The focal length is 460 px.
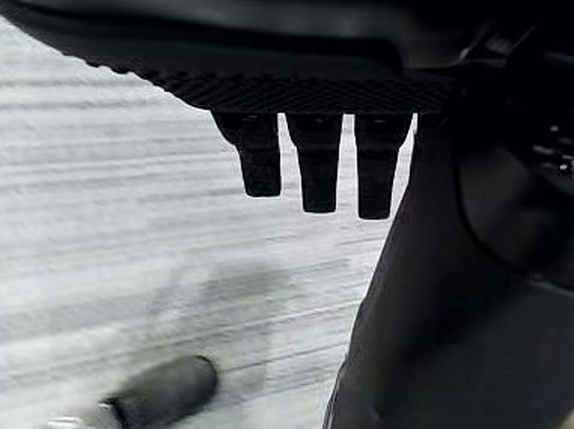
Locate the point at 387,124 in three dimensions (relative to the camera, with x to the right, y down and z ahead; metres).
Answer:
(0.024, -0.022, 0.106)

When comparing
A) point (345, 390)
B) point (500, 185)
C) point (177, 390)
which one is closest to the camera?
point (500, 185)

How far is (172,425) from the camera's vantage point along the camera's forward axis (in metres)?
0.558

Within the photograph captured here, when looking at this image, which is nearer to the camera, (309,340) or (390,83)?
(390,83)

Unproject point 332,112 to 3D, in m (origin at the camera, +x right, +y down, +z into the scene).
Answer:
(0.008, -0.019, 0.083)

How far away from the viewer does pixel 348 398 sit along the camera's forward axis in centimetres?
8.4

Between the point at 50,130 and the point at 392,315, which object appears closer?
the point at 392,315

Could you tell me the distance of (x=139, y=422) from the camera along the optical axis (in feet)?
1.716

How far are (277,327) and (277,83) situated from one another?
21.34 inches

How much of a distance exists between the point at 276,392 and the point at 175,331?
14.1cm

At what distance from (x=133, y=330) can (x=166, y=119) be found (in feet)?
0.868

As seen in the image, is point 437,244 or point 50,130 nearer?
point 437,244

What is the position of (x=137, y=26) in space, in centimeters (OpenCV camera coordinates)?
(-1.9, -2.4, 6.1)

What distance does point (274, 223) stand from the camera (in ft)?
2.018

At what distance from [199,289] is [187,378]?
0.102 m

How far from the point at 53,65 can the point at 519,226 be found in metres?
0.682

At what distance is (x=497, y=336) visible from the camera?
0.059 m

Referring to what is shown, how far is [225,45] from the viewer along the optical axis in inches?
2.45

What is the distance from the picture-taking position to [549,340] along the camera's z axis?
5.7cm

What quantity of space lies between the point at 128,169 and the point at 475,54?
59.4 cm

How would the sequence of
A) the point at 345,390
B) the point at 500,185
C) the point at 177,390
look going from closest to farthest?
1. the point at 500,185
2. the point at 345,390
3. the point at 177,390

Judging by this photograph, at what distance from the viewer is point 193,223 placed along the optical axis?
603mm

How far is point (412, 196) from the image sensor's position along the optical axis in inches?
2.55
